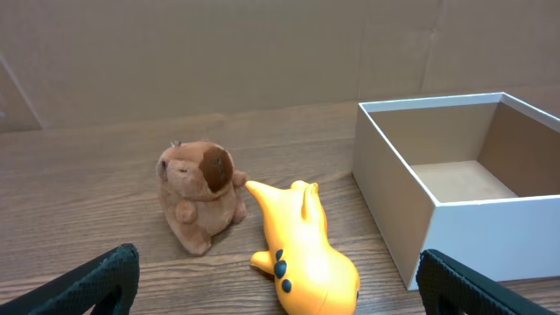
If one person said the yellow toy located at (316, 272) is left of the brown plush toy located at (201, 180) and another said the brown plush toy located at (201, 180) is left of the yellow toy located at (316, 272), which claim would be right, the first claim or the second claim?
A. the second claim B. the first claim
A
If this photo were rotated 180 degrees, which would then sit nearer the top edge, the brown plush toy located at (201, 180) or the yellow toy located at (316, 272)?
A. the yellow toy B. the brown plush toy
A
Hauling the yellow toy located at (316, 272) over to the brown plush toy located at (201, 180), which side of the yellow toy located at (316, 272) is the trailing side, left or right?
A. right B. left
A
